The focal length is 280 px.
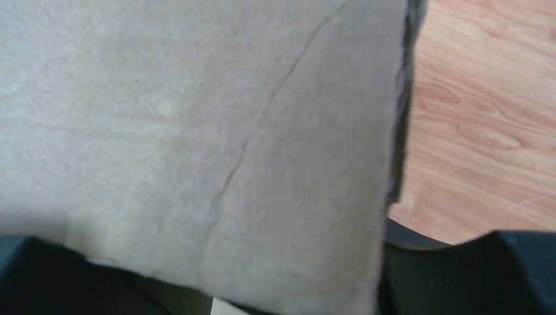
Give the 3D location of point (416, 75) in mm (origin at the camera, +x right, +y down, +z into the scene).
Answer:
(106, -60, 209)

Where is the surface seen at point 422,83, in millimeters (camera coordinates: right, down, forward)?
(110, -54, 208)

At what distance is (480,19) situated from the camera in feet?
0.668

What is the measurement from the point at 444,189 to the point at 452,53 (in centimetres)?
10.0

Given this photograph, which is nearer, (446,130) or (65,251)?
(65,251)

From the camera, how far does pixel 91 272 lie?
4.6 centimetres

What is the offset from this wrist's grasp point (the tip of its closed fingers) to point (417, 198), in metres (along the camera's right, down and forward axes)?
(0.112, 0.014, 0.058)

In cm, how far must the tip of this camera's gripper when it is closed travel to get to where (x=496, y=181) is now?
17.3

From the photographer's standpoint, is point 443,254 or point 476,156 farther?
point 476,156

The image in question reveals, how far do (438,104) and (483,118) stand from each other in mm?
33

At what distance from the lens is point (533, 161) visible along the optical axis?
0.197m

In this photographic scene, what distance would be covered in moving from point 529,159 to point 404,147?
0.085m

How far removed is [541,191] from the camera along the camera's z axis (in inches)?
7.72

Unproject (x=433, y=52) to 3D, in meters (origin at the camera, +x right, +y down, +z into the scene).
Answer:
(0.118, -0.077, 0.208)

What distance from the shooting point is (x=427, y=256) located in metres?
0.044

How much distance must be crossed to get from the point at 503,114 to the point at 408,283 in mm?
209

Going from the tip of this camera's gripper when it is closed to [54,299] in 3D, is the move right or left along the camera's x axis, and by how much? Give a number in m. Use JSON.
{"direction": "left", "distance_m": 0.025}

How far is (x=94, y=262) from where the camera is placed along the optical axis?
0.149 feet

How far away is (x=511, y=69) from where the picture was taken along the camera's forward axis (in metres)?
0.200

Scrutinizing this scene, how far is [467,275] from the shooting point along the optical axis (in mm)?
40

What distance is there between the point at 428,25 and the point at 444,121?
0.073 meters

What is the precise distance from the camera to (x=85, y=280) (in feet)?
0.146

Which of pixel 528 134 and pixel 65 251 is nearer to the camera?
pixel 65 251

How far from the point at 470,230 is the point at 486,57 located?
0.126 m

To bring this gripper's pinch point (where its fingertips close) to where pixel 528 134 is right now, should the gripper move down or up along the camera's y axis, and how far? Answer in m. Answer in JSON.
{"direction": "up", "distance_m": 0.033}
